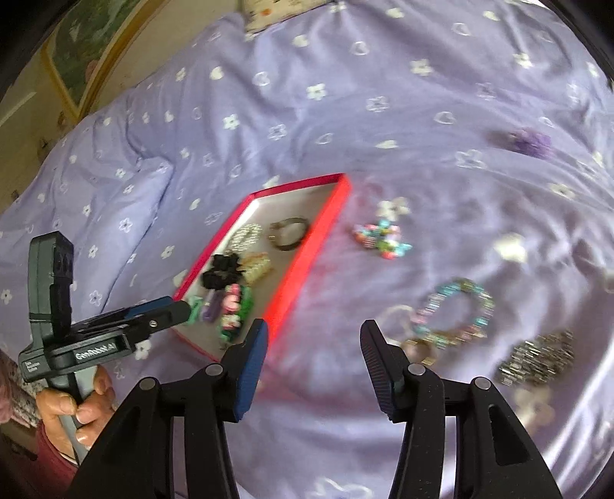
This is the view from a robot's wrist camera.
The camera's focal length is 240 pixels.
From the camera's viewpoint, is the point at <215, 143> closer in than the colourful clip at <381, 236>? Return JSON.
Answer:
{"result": false}
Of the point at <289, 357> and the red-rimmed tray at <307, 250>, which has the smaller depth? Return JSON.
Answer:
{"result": "point at <289, 357>"}
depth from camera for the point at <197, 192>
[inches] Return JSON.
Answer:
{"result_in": 23.0}
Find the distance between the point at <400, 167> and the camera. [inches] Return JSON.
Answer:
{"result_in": 11.6}
